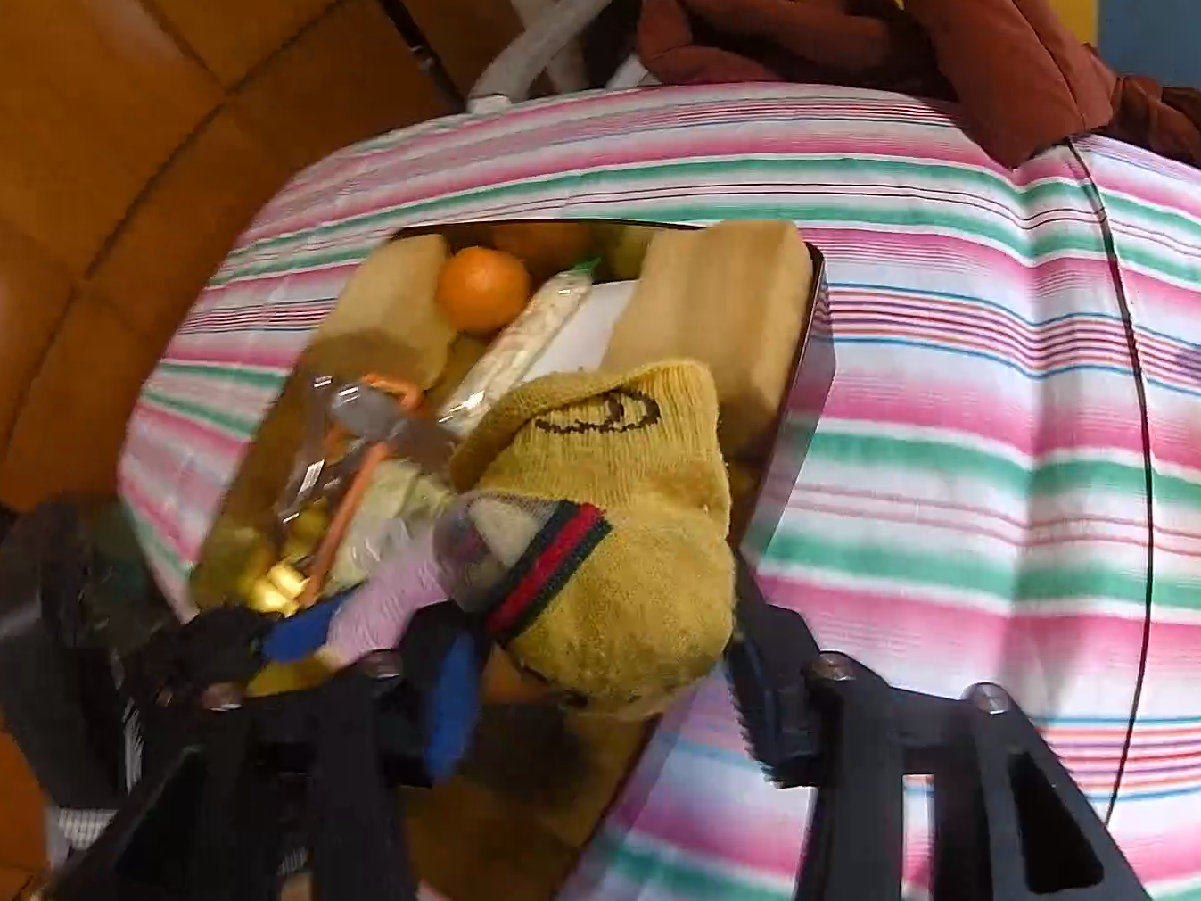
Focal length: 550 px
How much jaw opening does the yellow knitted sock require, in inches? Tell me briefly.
2 inches or so.

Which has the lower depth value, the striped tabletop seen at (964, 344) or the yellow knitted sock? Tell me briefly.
Should be the yellow knitted sock.

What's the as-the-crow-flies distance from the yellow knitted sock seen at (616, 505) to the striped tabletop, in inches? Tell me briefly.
Approximately 8 inches.

